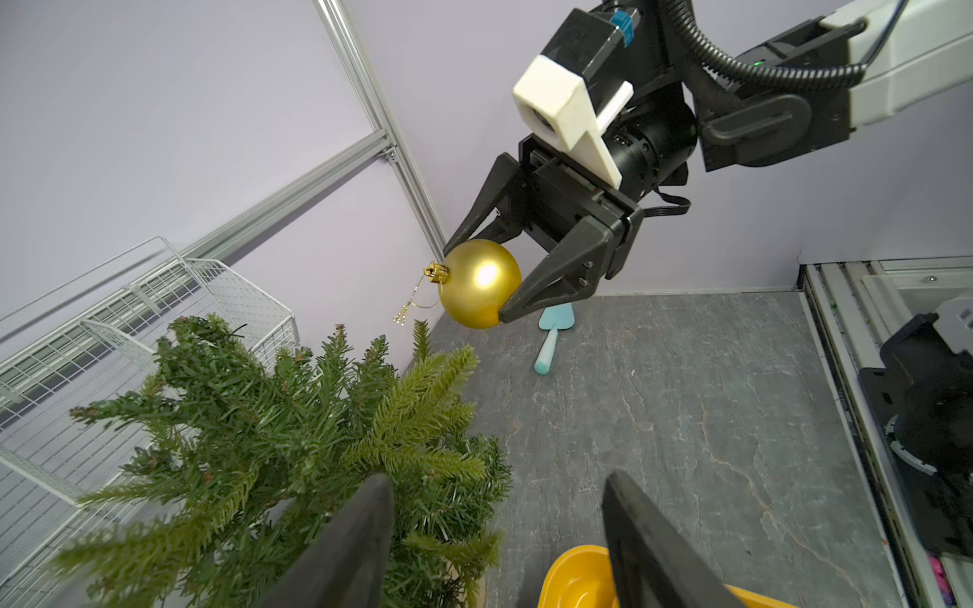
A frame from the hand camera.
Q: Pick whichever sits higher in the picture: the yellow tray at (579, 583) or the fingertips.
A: the fingertips
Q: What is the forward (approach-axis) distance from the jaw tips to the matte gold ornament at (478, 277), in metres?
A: 0.129
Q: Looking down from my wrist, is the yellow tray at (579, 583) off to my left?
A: no
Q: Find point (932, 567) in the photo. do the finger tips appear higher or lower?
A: higher
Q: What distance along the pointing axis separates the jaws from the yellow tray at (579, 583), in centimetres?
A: 12.7
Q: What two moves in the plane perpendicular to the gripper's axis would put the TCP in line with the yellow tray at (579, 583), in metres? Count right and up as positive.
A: [0.091, -0.316]
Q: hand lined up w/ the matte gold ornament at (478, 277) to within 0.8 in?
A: yes
